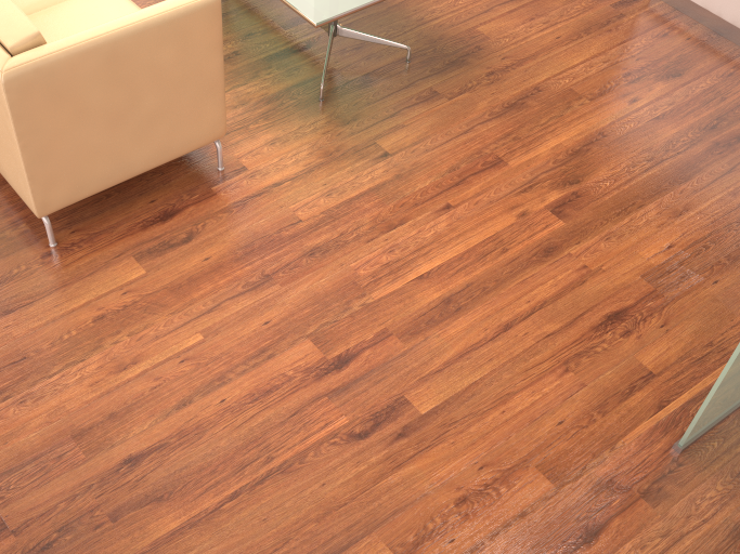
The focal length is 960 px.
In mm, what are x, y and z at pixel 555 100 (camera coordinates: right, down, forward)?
(845, -804, 4544)

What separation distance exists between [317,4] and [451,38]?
1099 mm

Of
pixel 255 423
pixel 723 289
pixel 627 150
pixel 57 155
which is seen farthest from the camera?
pixel 627 150

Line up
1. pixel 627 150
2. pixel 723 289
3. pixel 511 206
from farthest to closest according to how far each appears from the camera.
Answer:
1. pixel 627 150
2. pixel 511 206
3. pixel 723 289

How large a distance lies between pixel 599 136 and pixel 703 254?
2.54 feet

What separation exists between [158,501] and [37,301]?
992 millimetres

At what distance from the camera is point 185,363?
3.33 m

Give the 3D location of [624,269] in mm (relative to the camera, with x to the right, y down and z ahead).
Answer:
(990, -23, 3817)

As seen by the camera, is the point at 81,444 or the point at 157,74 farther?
the point at 157,74

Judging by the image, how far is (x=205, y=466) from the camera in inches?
120

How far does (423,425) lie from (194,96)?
153 centimetres

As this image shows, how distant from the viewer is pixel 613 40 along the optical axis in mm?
4912

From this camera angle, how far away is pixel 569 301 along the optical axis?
368 centimetres

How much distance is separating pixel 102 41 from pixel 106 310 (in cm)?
94

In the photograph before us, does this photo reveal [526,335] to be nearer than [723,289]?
Yes

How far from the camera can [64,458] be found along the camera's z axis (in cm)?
302

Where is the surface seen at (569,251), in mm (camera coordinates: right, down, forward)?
(786, -96, 3865)

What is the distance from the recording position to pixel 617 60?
4797 millimetres

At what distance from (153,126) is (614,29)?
8.26 feet

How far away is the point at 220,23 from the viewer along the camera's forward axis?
11.7 ft

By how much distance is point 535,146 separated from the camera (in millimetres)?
4302

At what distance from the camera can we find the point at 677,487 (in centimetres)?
314

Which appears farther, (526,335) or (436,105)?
(436,105)
